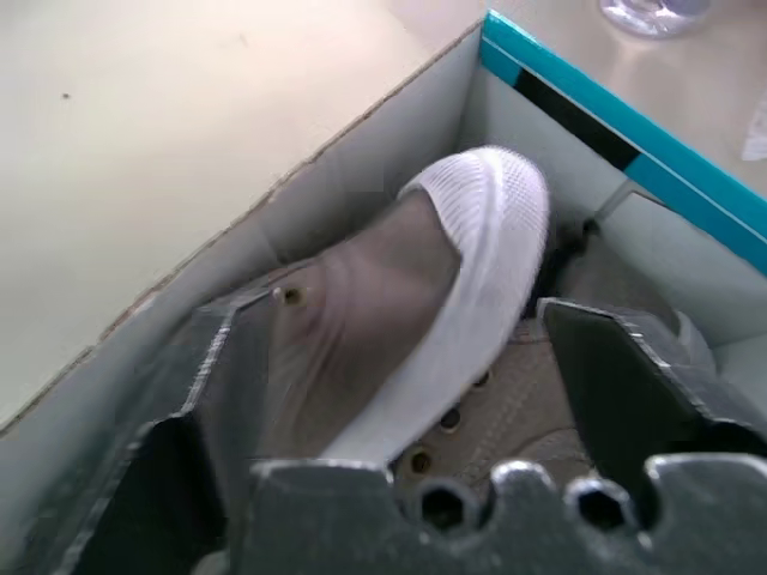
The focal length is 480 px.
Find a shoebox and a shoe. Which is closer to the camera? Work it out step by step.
Shoebox: pixel (680, 218), depth ~ 14.0 cm
Shoe: pixel (398, 316), depth ~ 11.9 cm
Comparison: 11.9 < 14.0
Closer to the camera: shoe
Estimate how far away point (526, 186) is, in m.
0.126
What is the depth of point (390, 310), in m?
0.119
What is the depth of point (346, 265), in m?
0.126
